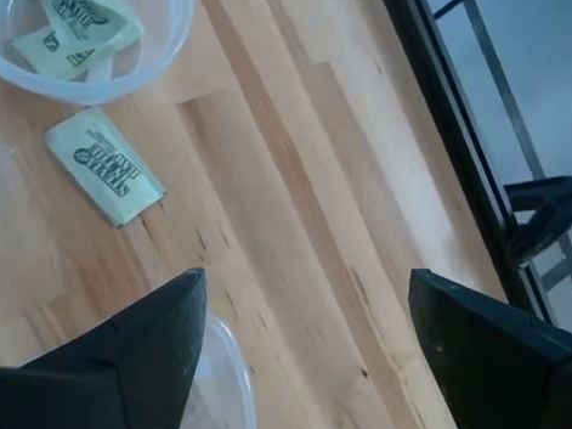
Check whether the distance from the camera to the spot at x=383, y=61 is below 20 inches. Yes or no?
yes
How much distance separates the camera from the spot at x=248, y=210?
approximately 9.6 inches
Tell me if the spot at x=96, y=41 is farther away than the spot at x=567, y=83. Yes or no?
no
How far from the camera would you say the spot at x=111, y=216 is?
approximately 8.3 inches
